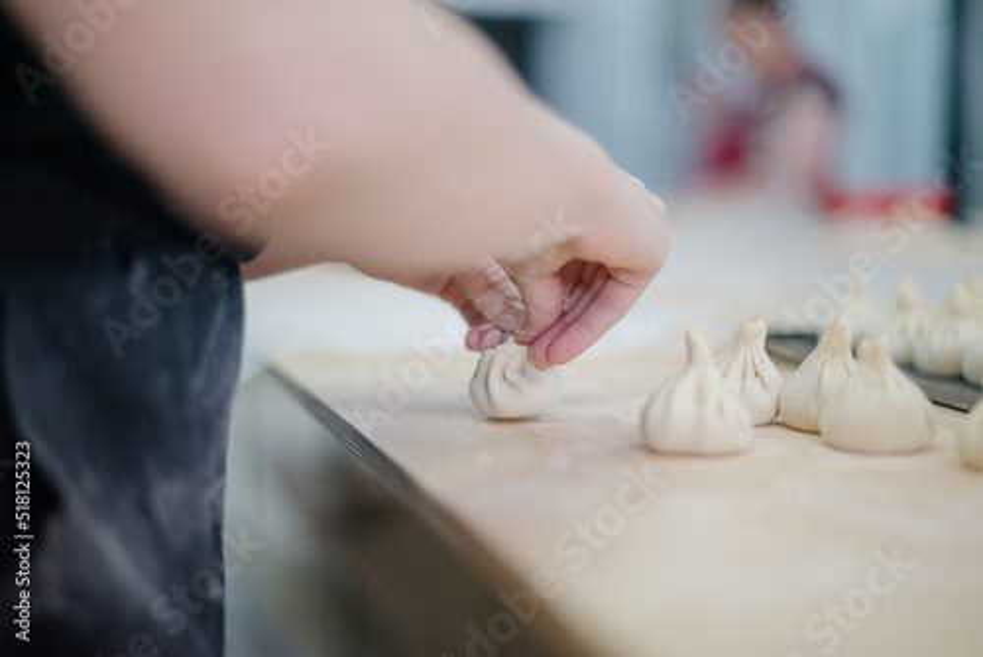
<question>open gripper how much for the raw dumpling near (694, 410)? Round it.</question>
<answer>2 in</answer>
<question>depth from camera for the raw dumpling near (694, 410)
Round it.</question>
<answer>31 in</answer>
